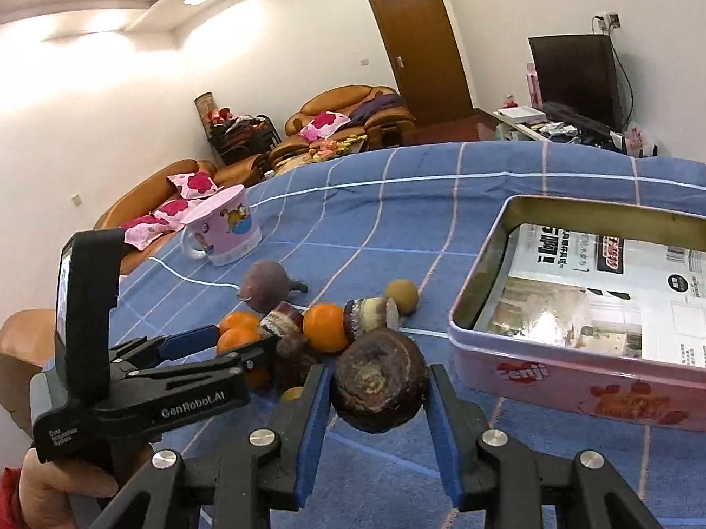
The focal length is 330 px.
[request] Could you tell me the width of the dark brown round fruit? Answer in inches.
[reply] 1.4 inches.
[request] Compute the depth of the pink tin in camera coordinates. Answer in inches.
[reply] 4.9 inches.
[request] What's the camera's distance to the dark brown round fruit? Answer in inches.
[reply] 4.1 inches.
